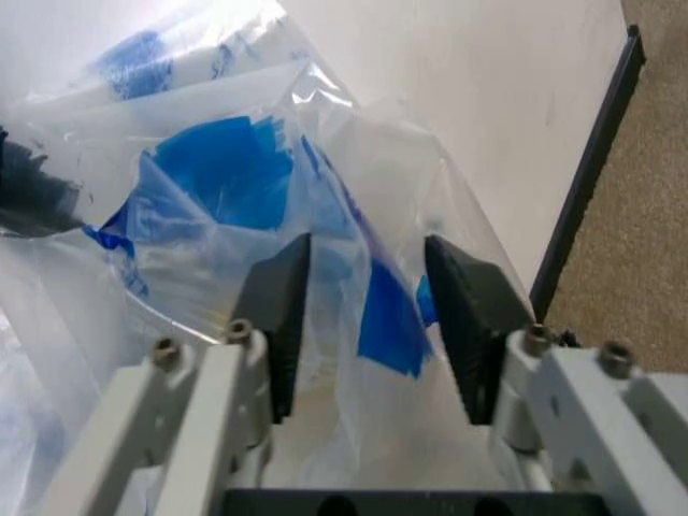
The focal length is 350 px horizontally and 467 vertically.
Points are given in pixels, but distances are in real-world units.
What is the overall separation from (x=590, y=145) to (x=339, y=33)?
1.473 feet

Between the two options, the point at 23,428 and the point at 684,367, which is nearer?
the point at 23,428

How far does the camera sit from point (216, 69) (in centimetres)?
21.7

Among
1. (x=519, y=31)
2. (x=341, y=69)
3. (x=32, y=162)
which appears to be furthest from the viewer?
(x=519, y=31)

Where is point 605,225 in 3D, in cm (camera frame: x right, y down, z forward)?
(38.8, -3.8, 50.6)

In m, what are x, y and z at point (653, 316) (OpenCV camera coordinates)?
(0.391, 0.053, 0.433)

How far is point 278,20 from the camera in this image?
0.24 metres

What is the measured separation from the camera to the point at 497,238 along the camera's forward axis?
16.81 inches

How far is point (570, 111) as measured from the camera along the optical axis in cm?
47.8

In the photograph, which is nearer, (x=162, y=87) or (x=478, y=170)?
(x=162, y=87)

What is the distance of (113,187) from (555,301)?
0.56 m

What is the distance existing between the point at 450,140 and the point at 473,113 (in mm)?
39

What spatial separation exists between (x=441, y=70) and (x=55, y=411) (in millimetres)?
363

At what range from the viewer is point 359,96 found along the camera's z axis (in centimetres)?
28.8

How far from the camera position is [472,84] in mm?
362

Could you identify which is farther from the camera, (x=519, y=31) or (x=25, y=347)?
(x=519, y=31)

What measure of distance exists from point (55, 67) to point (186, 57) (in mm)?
66

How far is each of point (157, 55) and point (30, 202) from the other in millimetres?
88

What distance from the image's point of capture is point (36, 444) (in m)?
0.21

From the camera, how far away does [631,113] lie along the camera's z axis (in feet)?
1.75

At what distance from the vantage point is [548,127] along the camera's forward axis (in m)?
0.46

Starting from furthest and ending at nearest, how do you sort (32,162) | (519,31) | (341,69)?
1. (519,31)
2. (341,69)
3. (32,162)

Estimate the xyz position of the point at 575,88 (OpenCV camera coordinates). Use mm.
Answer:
(324, -177, 477)
